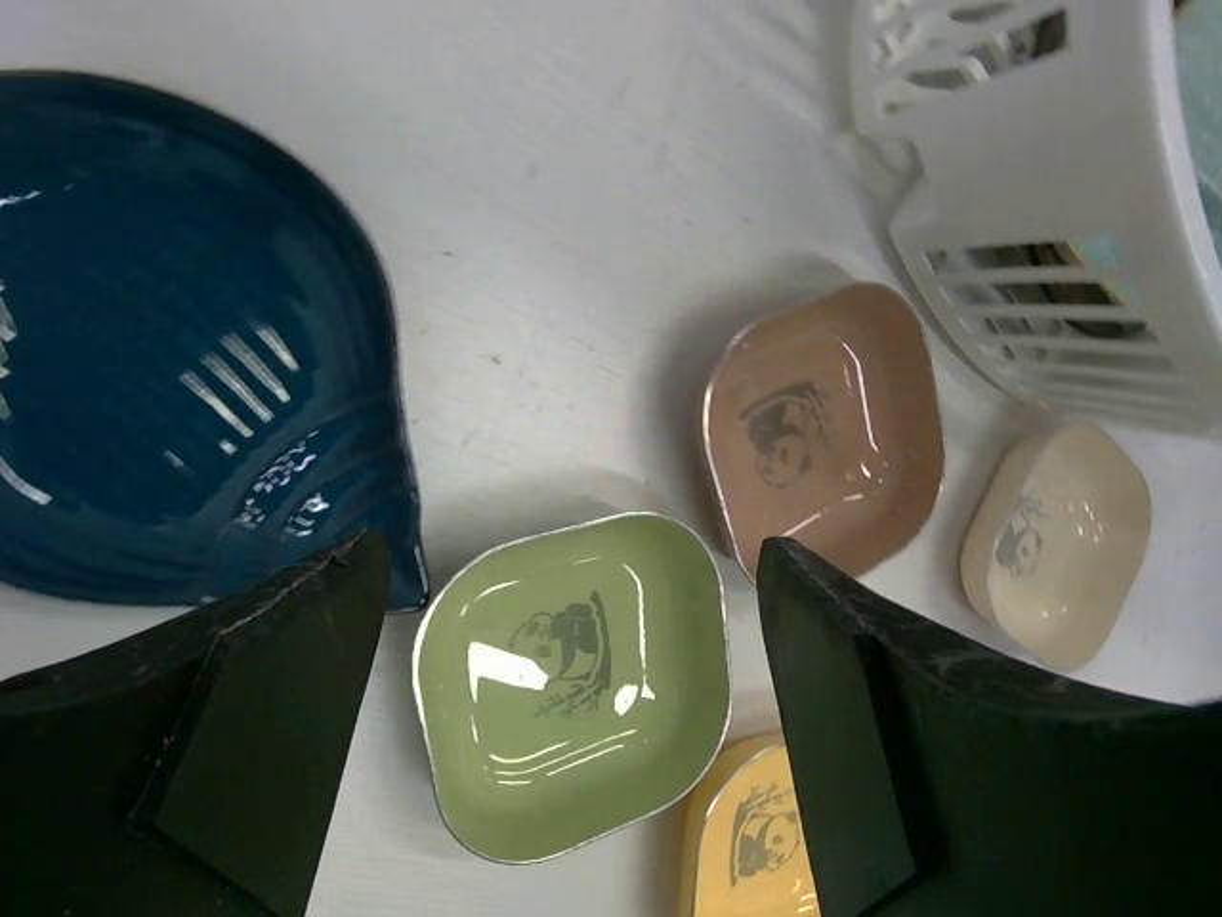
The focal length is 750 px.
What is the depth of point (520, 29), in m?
0.31
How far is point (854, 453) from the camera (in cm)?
41.1
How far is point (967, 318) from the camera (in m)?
0.40
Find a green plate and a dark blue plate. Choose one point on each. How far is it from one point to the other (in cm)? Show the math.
Green plate: pixel (571, 707), depth ≈ 35.6 cm
Dark blue plate: pixel (170, 344), depth ≈ 25.0 cm
Gap in the image plane ≈ 20.3 cm
Depth gap = 35.6 − 25.0 = 10.6 cm
Distance = √(gap in the image plane² + depth gap²) = √(20.3² + 10.6²) = 22.9 cm
